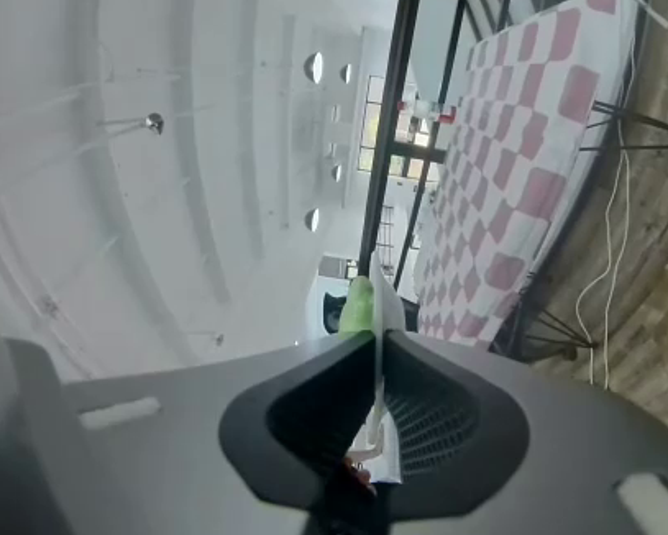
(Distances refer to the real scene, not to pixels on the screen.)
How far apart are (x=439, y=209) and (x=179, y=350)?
14.706 feet

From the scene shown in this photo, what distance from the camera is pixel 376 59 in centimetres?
512.3

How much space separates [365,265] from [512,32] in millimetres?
1257

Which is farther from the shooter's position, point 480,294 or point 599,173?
point 599,173

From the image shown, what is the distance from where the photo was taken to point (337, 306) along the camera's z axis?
4.706 feet

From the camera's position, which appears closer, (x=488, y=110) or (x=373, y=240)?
(x=488, y=110)

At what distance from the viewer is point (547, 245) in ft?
3.400

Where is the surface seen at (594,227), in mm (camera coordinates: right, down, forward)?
(1179, -124, 750)

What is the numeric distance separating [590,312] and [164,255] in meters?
4.466

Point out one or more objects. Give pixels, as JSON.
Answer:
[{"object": "plate", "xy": [375, 294]}]

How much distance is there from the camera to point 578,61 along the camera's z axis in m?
0.173

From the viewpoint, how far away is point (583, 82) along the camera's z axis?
0.186m

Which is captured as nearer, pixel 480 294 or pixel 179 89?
pixel 480 294

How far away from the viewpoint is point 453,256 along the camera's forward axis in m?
0.702

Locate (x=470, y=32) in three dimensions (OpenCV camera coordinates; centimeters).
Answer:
(115.6, -211.3, 138.9)

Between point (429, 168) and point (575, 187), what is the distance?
0.751 meters

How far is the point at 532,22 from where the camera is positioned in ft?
0.791

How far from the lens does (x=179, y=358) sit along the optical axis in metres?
3.903
